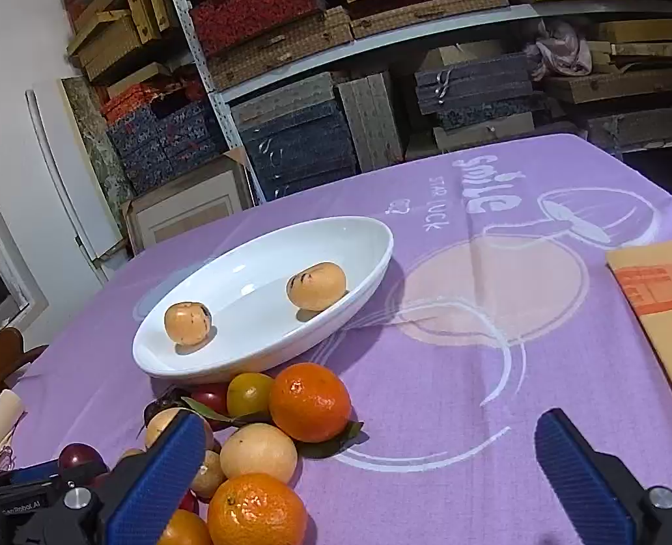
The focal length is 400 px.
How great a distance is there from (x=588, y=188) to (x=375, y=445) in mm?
377

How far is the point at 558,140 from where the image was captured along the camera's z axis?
0.577 m

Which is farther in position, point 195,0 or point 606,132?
point 195,0

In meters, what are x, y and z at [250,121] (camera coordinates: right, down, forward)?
(-0.330, -0.574, 1.420)

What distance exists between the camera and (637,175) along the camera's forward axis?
14.87 inches

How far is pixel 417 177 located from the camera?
60.7cm

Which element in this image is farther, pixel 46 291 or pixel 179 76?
pixel 179 76

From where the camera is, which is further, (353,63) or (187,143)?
(187,143)

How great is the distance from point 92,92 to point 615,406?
206.9 centimetres

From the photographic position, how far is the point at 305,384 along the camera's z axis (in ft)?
0.690

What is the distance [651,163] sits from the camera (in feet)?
3.396

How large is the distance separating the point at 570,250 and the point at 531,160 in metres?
0.287

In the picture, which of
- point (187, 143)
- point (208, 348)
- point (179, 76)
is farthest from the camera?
point (179, 76)

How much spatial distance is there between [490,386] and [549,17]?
144.8cm

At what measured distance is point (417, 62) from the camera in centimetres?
129.6

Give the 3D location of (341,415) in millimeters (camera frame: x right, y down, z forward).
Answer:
(2, 77, 207)

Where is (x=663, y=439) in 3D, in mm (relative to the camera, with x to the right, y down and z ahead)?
(157, 79, 132)

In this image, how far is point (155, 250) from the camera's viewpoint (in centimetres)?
82.5

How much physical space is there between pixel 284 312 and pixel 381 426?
0.161 meters

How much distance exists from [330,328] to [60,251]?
5.091ft

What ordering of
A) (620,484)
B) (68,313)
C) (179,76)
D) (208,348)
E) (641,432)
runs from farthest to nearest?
(179,76) → (68,313) → (208,348) → (641,432) → (620,484)

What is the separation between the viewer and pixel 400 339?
278mm

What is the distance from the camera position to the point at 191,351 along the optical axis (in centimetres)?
34.4
